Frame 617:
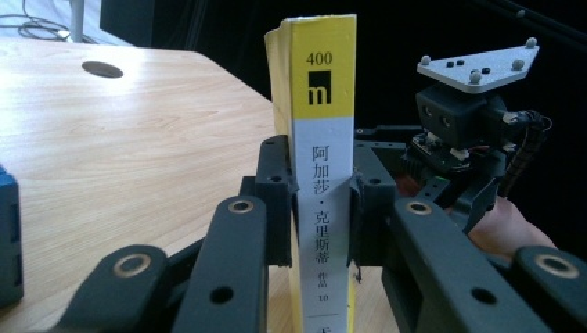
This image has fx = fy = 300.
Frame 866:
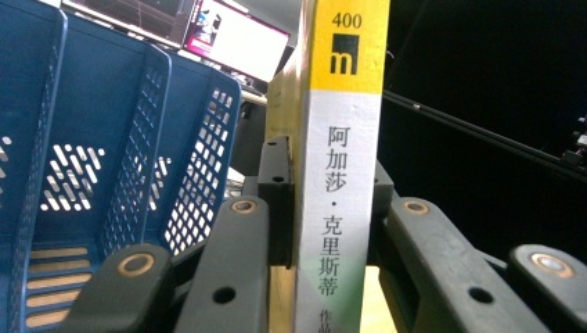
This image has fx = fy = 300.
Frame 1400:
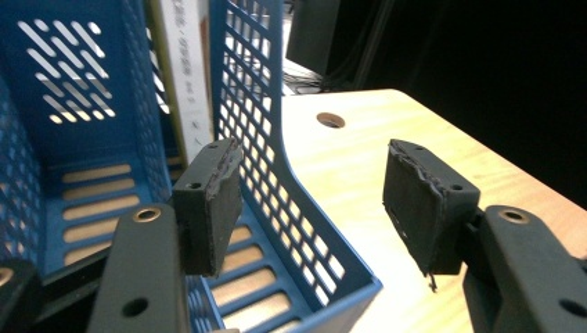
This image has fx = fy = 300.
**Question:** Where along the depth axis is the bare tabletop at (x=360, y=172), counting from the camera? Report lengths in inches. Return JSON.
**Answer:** {"result_in": 15.3}

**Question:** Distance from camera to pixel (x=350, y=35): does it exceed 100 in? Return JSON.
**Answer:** {"result": false}

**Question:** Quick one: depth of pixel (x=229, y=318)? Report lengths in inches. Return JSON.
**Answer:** {"result_in": 8.6}

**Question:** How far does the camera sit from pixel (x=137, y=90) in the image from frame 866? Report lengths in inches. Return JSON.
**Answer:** {"result_in": 13.5}

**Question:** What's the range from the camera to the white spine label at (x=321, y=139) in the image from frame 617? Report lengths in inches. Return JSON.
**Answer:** {"result_in": 3.3}

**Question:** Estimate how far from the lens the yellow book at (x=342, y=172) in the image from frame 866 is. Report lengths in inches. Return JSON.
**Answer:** {"result_in": 2.8}

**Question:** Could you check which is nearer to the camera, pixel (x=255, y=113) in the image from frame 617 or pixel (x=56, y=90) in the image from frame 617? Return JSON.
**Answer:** {"result": "pixel (x=56, y=90) in the image from frame 617"}

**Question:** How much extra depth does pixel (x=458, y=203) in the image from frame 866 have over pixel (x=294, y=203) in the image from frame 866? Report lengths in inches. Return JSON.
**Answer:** {"result_in": 45.6}

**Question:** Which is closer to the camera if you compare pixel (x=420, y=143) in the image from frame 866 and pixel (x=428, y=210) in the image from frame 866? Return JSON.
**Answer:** {"result": "pixel (x=428, y=210) in the image from frame 866"}

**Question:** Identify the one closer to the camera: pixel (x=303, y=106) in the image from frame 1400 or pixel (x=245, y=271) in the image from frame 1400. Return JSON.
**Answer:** {"result": "pixel (x=245, y=271) in the image from frame 1400"}

